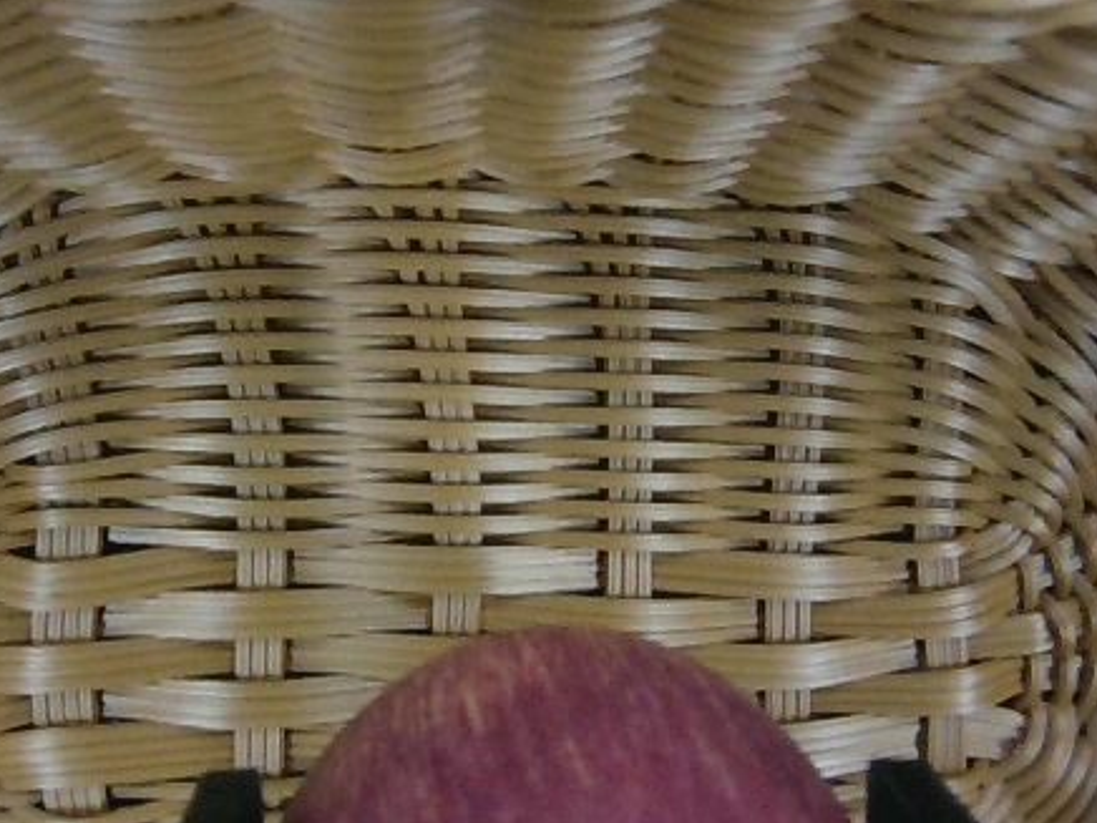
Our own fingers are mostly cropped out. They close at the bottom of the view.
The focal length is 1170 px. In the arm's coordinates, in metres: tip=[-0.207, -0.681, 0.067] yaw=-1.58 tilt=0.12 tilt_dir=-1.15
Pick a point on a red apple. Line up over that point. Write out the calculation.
Red apple: pixel (559, 811)
Spot straight below the gripper: (559, 806)
Gap right in the image ≈ -0.003 m
Gap up in the image ≈ 0.009 m
Image right, in the arm's axes = (cos(yaw), sin(yaw)) = (cos(-1.58), sin(-1.58)) = (-0.009, -1.000)
Image up, in the arm's axes = (-sin(yaw), cos(yaw)) = (1.000, -0.009)
Move = gap right · image right + gap up · image up = -0.003 · (-0.009, -1.000) + 0.009 · (1.000, -0.009) = (0.009, 0.003) m
Target = tip + move = (-0.207, -0.681) + (0.009, 0.003) = (-0.198, -0.678) m
Length of the move = √(0.009² + 0.003²) = 0.009 m
Lined up already (within 0.02 m)? 0.009 < 0.02, so yes
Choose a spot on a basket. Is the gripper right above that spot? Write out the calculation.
Basket: pixel (252, 265)
Spot straight below the gripper: (559, 806)
Gap right in the image ≈ -0.042 m
Gap up in the image ≈ 0.077 m
Image right, in the arm's axes = (cos(yaw), sin(yaw)) = (cos(-1.58), sin(-1.58)) = (-0.009, -1.000)
Image up, in the arm's axes = (-sin(yaw), cos(yaw)) = (1.000, -0.009)
Move = gap right · image right + gap up · image up = -0.042 · (-0.009, -1.000) + 0.077 · (1.000, -0.009) = (0.077, 0.041) m
Target = tip + move = (-0.207, -0.681) + (0.077, 0.041) = (-0.130, -0.640) m
Length of the move = √(0.077² + 0.041²) = 0.087 m
Lined up (within 0.02 m)? 0.087 ≥ 0.02, so no
